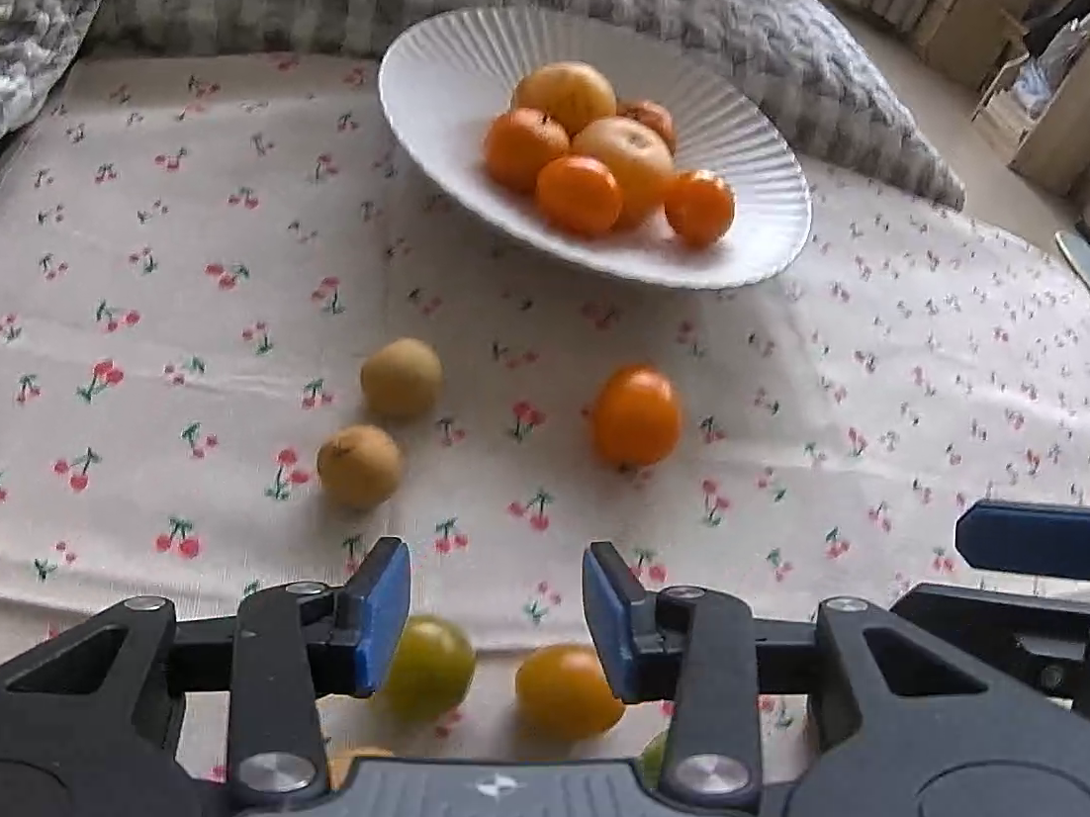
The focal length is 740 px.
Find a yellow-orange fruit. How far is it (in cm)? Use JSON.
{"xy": [568, 690], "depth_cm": 19.0}
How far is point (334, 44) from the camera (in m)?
0.366
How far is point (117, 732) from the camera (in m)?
0.061
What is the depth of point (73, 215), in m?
0.270
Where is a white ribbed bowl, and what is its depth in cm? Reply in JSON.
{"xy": [755, 187], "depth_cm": 34.4}
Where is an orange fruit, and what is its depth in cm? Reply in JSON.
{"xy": [637, 414], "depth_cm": 25.1}
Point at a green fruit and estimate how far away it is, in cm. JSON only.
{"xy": [431, 667], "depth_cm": 18.4}
